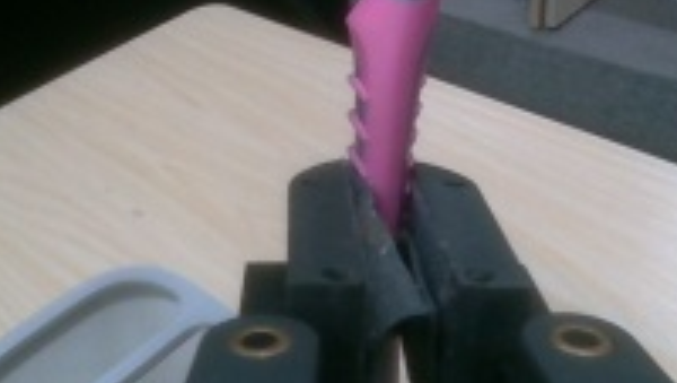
Does point (32, 52) lie farther from the camera than point (367, 323)?
Options: Yes | No
Answer: Yes
Between point (22, 28) and point (86, 377), how far is it?
Options: 34.1 cm | 87.8 cm | 21.3 cm | 54.8 cm
Answer: 87.8 cm
Which of point (86, 377) or point (282, 184) is the shorter distance from the camera?
Options: point (282, 184) | point (86, 377)
Answer: point (86, 377)
Which is more close to camera, point (22, 28) or point (607, 106)?
Options: point (22, 28) | point (607, 106)
Answer: point (22, 28)
Looking at this photo, what's the depth of point (553, 103)?
Options: 387.4 cm | 244.2 cm | 153.9 cm
Answer: 153.9 cm
How far do you reckon point (282, 184) is from point (553, 103)?
Options: 122.7 cm | 58.2 cm
Answer: 122.7 cm
Based on this photo, what's the distance between point (32, 52) and point (367, 323)?
Options: 198.2 cm | 53.1 cm | 102.6 cm
Answer: 102.6 cm
